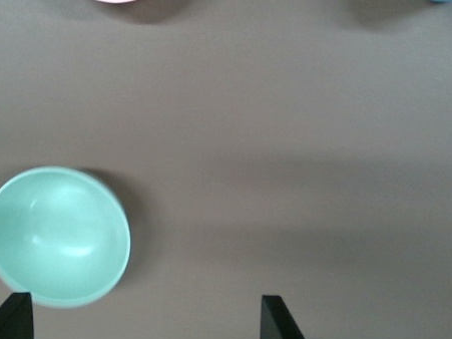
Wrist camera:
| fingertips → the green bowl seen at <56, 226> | 10.4 inches |
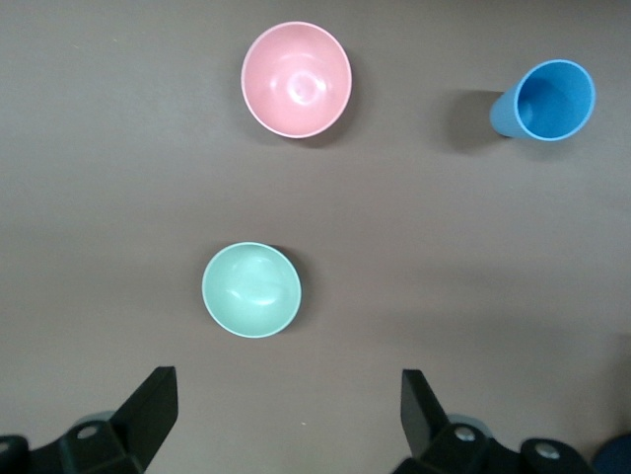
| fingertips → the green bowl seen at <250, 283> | 16.2 inches |
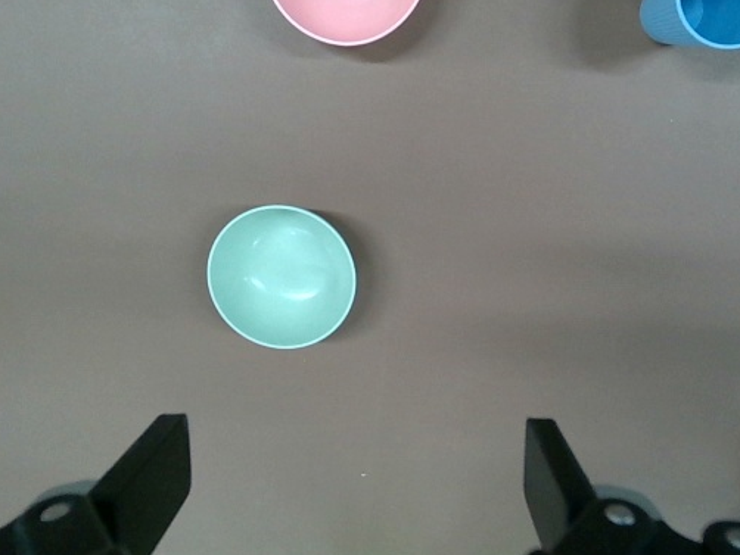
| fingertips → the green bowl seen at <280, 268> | 16.2 inches |
